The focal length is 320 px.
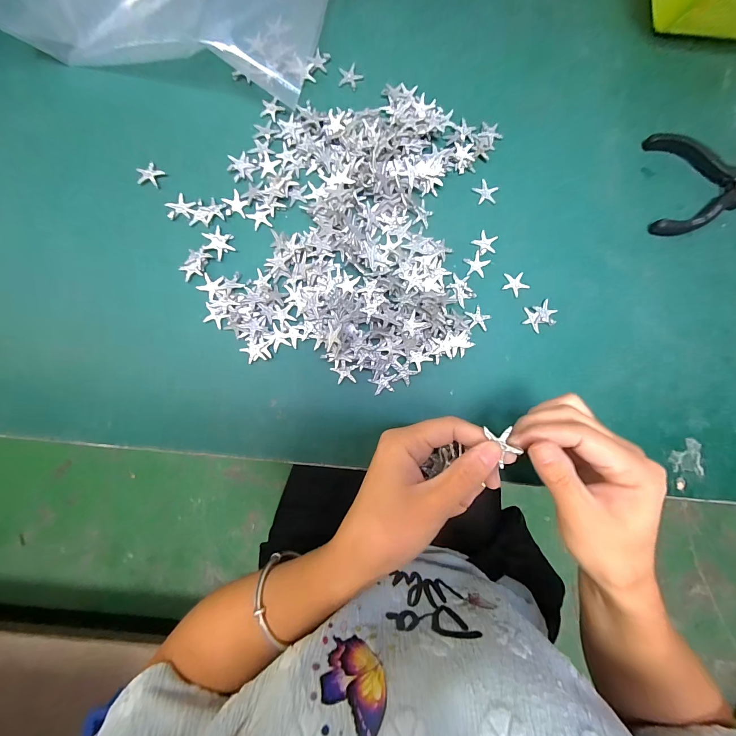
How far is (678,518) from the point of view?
1018 millimetres

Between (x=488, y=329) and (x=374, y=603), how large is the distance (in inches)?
9.39

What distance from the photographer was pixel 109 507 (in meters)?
0.907

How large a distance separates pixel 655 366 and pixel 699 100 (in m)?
0.288

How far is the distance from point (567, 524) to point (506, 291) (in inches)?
7.65

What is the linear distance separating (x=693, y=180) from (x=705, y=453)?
0.268 metres

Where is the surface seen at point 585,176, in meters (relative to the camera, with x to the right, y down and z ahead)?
(0.212, -0.187, 0.313)

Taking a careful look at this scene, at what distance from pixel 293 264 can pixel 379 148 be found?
4.95 inches

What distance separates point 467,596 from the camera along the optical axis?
10.00 inches

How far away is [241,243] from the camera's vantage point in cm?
28.3

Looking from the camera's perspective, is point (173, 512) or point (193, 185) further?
point (173, 512)

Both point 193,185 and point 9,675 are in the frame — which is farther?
point 9,675

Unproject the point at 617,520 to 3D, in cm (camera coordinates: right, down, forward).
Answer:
(13.8, 8.5, 17.8)

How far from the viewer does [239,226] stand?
0.285m

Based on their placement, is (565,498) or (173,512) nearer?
(565,498)

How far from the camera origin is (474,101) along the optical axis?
312 mm

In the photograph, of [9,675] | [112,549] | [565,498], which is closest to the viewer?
[565,498]

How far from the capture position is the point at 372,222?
285mm

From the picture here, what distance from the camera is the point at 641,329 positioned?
30.2cm

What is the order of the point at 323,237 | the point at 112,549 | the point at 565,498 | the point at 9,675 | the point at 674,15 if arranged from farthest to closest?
1. the point at 112,549
2. the point at 9,675
3. the point at 674,15
4. the point at 323,237
5. the point at 565,498

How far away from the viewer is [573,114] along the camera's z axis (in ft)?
1.061

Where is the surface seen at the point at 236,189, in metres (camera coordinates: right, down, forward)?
(-0.116, -0.158, 0.285)

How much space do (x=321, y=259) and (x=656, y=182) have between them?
0.337 m
